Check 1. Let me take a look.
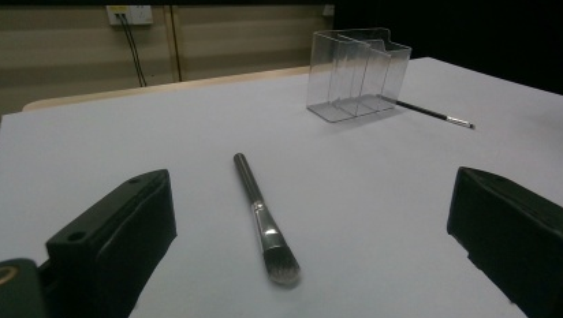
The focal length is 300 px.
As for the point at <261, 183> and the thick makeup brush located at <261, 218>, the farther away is the point at <261, 183>.
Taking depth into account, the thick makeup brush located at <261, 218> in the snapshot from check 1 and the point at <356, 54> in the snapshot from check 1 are 229 millimeters apart.
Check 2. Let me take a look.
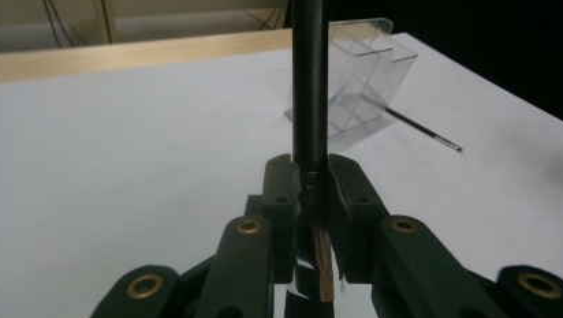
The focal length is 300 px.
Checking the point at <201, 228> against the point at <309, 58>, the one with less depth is the point at <309, 58>.
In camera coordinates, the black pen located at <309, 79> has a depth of 82 millimeters.
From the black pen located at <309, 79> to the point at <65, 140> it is 242 millimeters.
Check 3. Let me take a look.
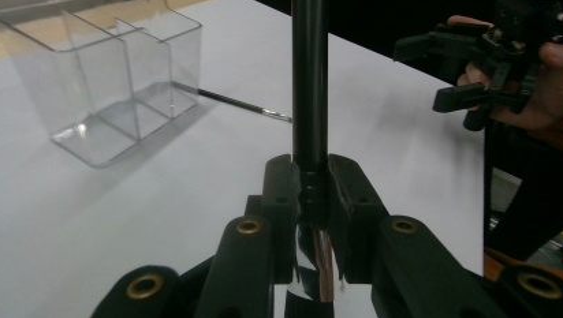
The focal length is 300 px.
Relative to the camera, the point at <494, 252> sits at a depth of 380 millimeters.
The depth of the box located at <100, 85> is 196 millimeters.
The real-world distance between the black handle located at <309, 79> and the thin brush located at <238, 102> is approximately 257 millimeters.
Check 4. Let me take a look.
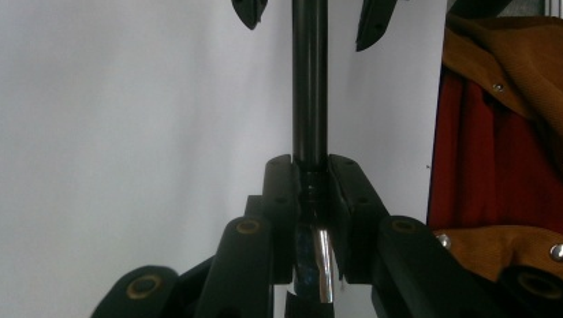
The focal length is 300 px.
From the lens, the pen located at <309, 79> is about 82 millimeters away.
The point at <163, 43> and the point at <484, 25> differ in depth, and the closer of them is the point at <163, 43>.
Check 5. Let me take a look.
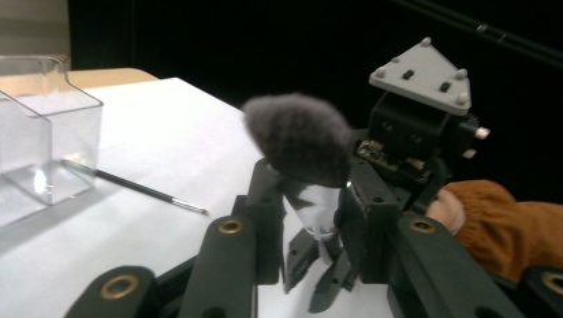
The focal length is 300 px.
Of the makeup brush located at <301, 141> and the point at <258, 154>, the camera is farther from the point at <258, 154>.
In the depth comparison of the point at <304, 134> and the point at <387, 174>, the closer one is the point at <304, 134>.
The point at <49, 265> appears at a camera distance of 197 millimeters.
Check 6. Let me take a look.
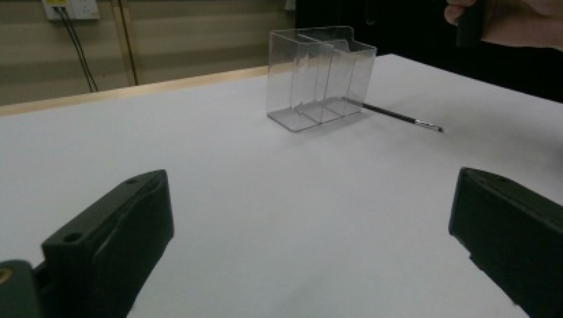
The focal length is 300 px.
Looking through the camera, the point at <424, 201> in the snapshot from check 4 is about 182 millimeters away.
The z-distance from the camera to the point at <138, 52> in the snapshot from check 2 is 393 millimeters.
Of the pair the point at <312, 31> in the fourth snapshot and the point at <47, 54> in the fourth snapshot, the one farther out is the point at <47, 54> in the fourth snapshot.
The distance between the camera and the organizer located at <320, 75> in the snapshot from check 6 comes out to 322 millimeters.
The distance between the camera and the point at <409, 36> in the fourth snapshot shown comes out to 202 millimeters.
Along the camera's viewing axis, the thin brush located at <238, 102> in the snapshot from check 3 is 329 millimeters out.
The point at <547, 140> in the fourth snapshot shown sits 232 millimeters from the camera.
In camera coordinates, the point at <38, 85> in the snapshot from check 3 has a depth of 198 millimeters.
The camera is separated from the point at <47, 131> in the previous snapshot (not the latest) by 199 millimeters.
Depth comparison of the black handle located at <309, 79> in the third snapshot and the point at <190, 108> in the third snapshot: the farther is the point at <190, 108> in the third snapshot.
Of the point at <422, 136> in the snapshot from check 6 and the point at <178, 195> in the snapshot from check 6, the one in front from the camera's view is the point at <178, 195> in the snapshot from check 6.
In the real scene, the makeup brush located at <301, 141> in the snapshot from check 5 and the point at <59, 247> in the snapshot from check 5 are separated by 225 millimeters, point to point.
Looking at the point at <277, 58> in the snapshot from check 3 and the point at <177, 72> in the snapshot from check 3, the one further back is the point at <277, 58> in the snapshot from check 3.
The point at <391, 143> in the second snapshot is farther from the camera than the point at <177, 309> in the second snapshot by 286 millimeters.
